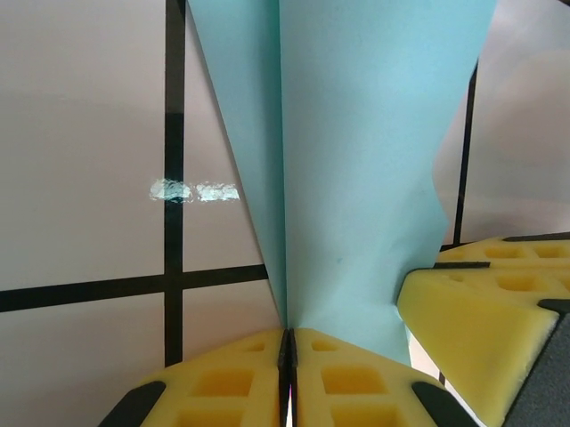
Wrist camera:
1. Camera distance of the paper plane at (356, 178)? (in cm) Answer in JSON.
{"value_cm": 9}
2. what depth is the spot at (162, 189) at
(in cm) Answer in JSON.
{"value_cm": 7}
3. camera to the spot at (23, 340) distance pls
(in cm) Answer in JSON.
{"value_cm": 6}
